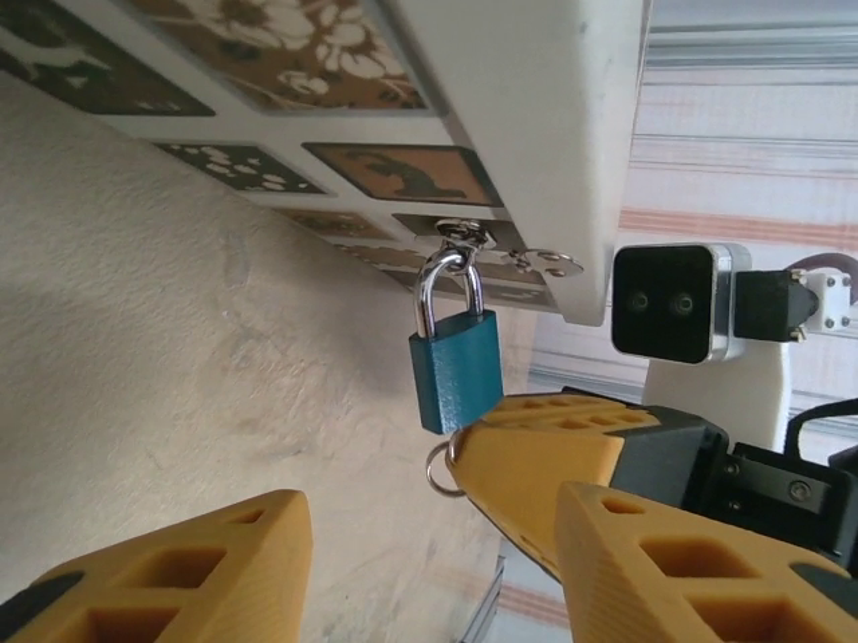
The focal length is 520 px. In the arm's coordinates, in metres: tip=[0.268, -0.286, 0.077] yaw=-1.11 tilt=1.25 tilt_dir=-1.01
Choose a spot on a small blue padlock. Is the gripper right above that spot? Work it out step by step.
Small blue padlock: pixel (460, 370)
Spot straight below the gripper: (155, 443)
Gap right in the picture ≈ 0.037 m
Gap up in the picture ≈ 0.009 m
Picture right, in the arm's axes = (cos(yaw), sin(yaw)) = (cos(-1.11), sin(-1.11)) = (0.445, -0.896)
Picture up, in the arm's axes = (-sin(yaw), cos(yaw)) = (0.896, 0.445)
Move = gap right * picture right + gap up * picture up = 0.037 * (0.445, -0.896) + 0.009 * (0.896, 0.445) = (0.025, -0.029) m
New position = tip + move = (0.268, -0.286) + (0.025, -0.029) = (0.293, -0.315) m
Distance to move = sqrt(0.025^2 + (-0.029)^2) = 0.038 m
Lined up (within 0.02 m)? 0.038 >= 0.02, so no
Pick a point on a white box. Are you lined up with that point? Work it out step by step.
White box: pixel (510, 81)
Spot straight below the gripper: (155, 443)
Gap right in the picture ≈ -0.015 m (measured in the arm's xy plane; from this camera angle, the point appears right of the landing spot)
Gap up in the picture ≈ 0.069 m
Picture right, in the arm's axes = (cos(yaw), sin(yaw)) = (cos(-1.11), sin(-1.11)) = (0.445, -0.896)
Picture up, in the arm's axes = (-sin(yaw), cos(yaw)) = (0.896, 0.445)
Move = gap right * picture right + gap up * picture up = -0.015 * (0.445, -0.896) + 0.069 * (0.896, 0.445) = (0.055, 0.044) m
New position = tip + move = (0.268, -0.286) + (0.055, 0.044) = (0.323, -0.242) m
Distance to move = sqrt(0.055^2 + 0.044^2) = 0.070 m
Lined up (within 0.02 m)? 0.070 >= 0.02, so no
